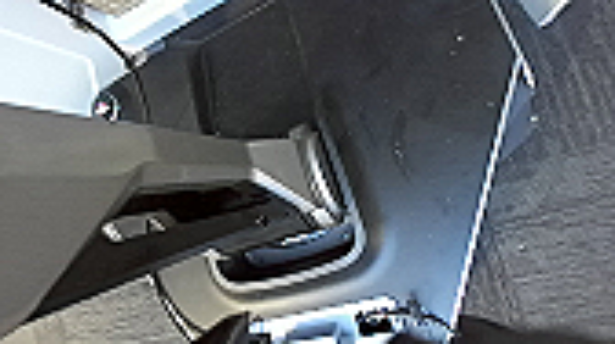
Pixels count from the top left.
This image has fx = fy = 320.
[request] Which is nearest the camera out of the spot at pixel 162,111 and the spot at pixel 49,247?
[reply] The spot at pixel 49,247
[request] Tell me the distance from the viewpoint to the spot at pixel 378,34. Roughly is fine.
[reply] ~418mm
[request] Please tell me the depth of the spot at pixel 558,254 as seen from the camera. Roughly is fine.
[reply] ~594mm
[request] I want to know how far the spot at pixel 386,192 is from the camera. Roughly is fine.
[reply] ~394mm
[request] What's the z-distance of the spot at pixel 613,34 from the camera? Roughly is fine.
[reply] ~563mm
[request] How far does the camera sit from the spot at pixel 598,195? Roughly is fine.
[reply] ~571mm
